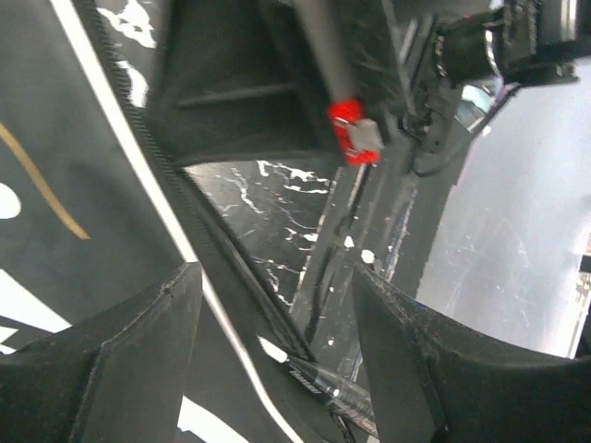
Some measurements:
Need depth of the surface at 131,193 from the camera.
Around 259 mm.

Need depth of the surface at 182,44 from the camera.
Around 116 mm.

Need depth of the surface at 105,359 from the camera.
Around 71 mm.

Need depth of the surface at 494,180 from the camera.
Around 507 mm.

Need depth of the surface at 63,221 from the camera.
Around 240 mm.

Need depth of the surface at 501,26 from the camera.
Around 355 mm.

